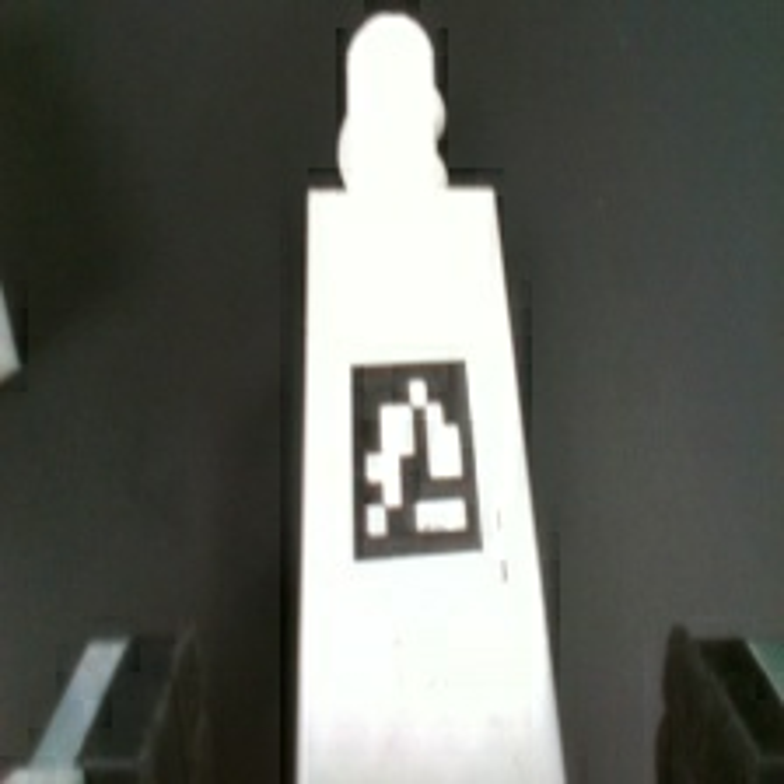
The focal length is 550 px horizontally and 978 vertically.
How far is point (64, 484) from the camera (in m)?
0.116
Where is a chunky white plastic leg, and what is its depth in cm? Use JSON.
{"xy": [425, 649], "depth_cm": 7.7}
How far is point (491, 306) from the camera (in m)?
0.096
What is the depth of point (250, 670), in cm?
10.7
